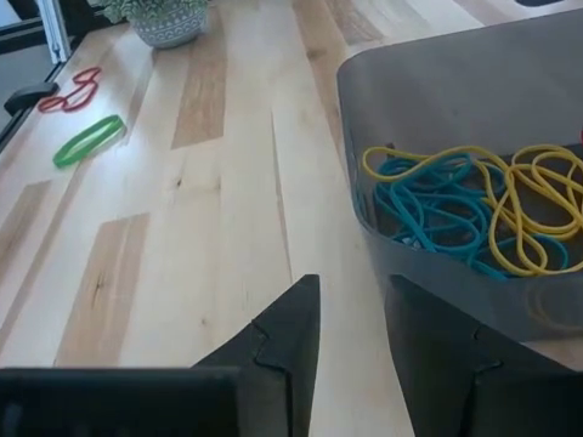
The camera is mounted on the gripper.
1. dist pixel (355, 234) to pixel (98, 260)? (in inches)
Roughly 6.7 in.
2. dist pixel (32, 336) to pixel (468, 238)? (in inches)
Roughly 9.9 in.
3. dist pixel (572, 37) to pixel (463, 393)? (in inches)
Roughly 8.0 in.
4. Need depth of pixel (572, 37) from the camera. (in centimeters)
18.4 cm.
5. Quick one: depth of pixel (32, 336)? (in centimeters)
Around 23.5 cm.
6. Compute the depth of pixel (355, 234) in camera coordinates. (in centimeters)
The camera is 23.2 cm from pixel (355, 234).
